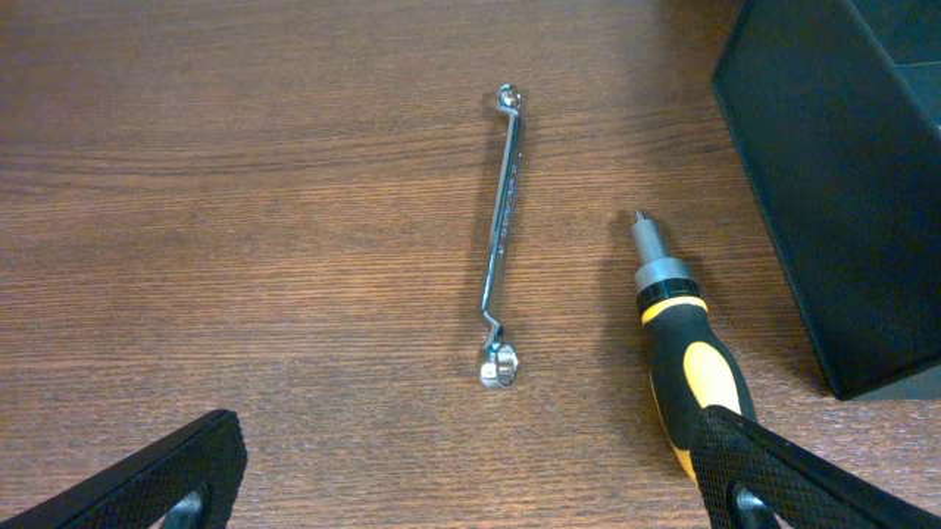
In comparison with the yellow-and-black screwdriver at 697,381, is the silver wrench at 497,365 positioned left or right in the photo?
Left.
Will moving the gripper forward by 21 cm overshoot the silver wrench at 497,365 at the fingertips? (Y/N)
Y.
